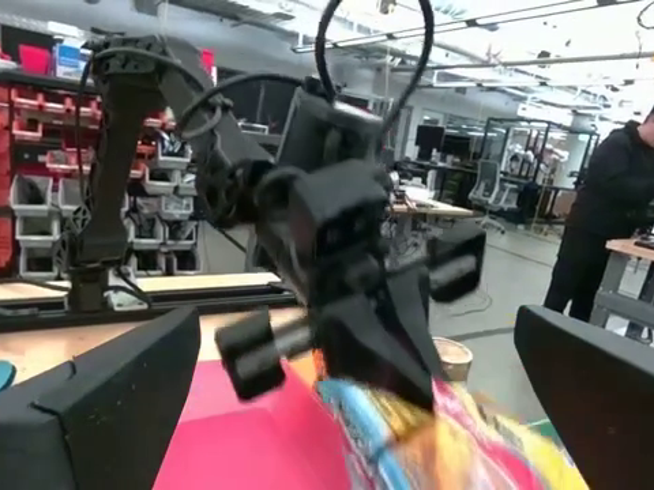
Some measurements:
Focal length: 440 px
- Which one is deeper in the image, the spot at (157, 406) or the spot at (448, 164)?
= spot at (448, 164)
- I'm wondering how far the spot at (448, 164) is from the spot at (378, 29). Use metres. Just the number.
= 1.8
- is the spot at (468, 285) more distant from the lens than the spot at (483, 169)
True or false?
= false
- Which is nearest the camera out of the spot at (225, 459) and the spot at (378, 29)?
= spot at (225, 459)
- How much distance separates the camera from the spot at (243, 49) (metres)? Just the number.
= 5.3
